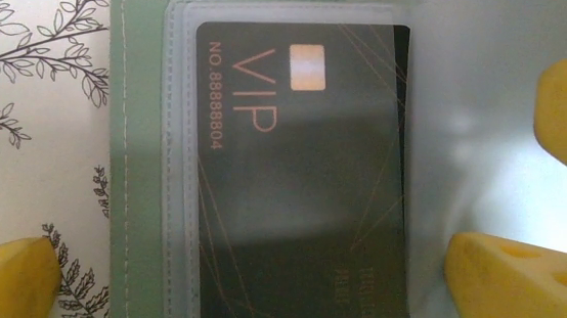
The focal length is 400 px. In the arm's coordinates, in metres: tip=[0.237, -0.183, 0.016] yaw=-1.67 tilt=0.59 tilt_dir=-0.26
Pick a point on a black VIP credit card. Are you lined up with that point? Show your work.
Black VIP credit card: at (302, 189)
Spot straight below the gripper: (250, 253)
Offset right in the image ≈ 0.012 m
Offset up in the image ≈ 0.014 m
Image right, in the arm's axes = (cos(yaw), sin(yaw)) = (cos(-1.67), sin(-1.67)) = (-0.099, -0.995)
Image up, in the arm's axes = (-sin(yaw), cos(yaw)) = (0.995, -0.099)
Move = offset right × image right + offset up × image up = 0.012 × (-0.099, -0.995) + 0.014 × (0.995, -0.099) = (0.013, -0.013) m
Goal = tip + move = (0.237, -0.183) + (0.013, -0.013) = (0.250, -0.196) m
Distance to move = √(0.013² + (-0.013)²) = 0.018 m
Lined up (within 0.02 m)? 0.018 < 0.02, so yes
